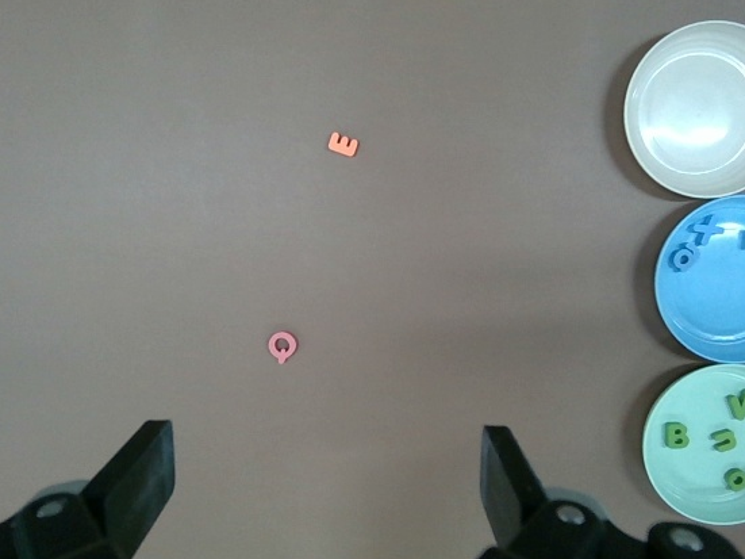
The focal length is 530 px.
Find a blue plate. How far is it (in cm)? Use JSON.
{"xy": [722, 276], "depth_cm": 62.3}
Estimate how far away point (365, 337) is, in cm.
63.7
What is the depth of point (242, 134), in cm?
61.9
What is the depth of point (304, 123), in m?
0.618
